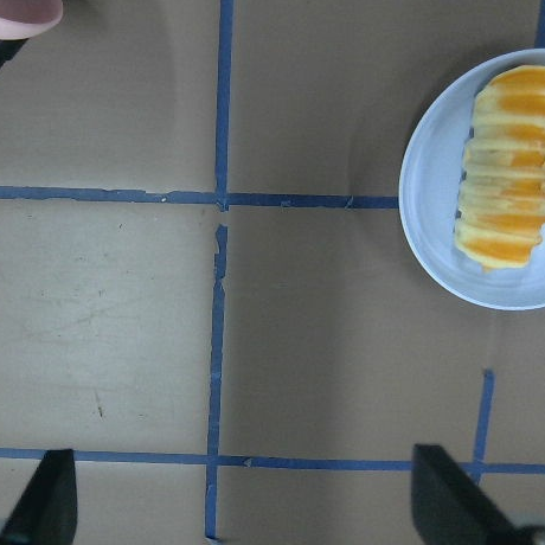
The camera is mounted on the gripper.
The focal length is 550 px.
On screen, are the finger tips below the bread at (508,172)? Yes.
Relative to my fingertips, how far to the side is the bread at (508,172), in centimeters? 21.1cm right.
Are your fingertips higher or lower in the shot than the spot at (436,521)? Higher.
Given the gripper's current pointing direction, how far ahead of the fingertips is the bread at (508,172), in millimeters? 249mm.
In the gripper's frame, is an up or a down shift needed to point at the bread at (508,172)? Up.
